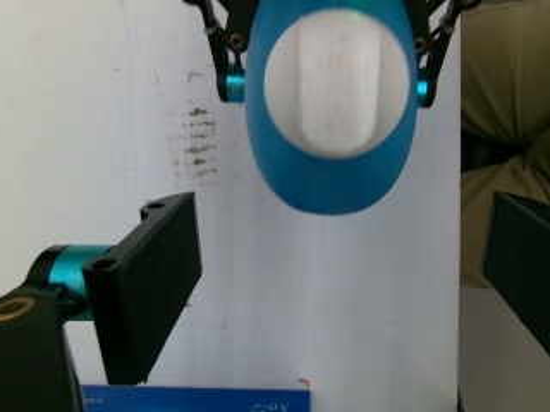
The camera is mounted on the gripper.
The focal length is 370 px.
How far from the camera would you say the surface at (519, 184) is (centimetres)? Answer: About 45.3cm.
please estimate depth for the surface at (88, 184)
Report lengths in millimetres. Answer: It's roughly 369mm from the lens.
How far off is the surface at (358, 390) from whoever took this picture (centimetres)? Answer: Approximately 35.6cm.
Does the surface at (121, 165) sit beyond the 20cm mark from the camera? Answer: Yep.
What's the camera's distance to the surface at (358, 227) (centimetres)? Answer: 34.1cm, roughly.
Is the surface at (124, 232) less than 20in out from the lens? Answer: Yep.
